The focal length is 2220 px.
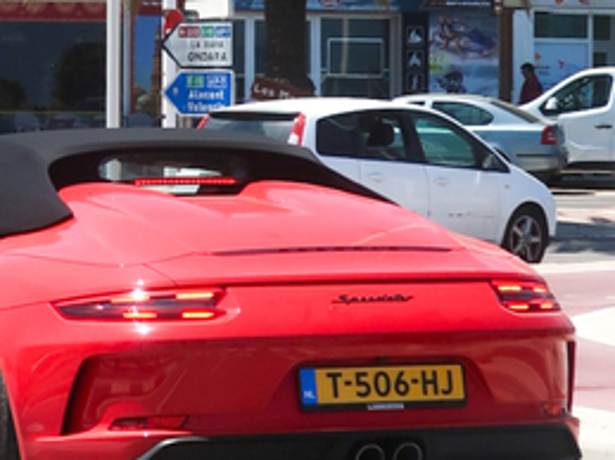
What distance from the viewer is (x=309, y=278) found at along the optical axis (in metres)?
6.58

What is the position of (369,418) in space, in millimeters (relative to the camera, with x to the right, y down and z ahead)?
(180, 554, 6572)

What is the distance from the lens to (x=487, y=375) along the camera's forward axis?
6778mm

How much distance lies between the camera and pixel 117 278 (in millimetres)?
6525

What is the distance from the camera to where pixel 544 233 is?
21233mm

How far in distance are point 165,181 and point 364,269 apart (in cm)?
120

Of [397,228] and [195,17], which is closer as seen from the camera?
[397,228]

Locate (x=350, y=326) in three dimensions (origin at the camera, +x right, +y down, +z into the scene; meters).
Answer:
(0.12, 0.28, 6.53)

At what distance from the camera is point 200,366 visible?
251 inches

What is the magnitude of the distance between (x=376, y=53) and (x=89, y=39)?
611cm

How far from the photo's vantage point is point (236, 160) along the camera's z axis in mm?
7887

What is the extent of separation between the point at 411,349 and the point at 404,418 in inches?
8.1

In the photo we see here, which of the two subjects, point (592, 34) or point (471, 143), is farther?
point (592, 34)

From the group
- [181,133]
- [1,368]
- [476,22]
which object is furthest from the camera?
[476,22]

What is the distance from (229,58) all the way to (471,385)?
50.8 ft

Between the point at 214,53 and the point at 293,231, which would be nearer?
the point at 293,231

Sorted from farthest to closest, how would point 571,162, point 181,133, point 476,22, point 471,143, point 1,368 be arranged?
point 476,22 > point 571,162 > point 471,143 > point 181,133 > point 1,368

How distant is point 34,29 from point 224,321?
34.3 m

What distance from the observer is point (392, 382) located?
662cm

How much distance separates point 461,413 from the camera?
6.74m

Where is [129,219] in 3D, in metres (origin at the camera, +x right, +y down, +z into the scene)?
(-0.56, -0.03, 6.93)

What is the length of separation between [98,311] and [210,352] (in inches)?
14.4

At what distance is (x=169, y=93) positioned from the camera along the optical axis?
2245 cm
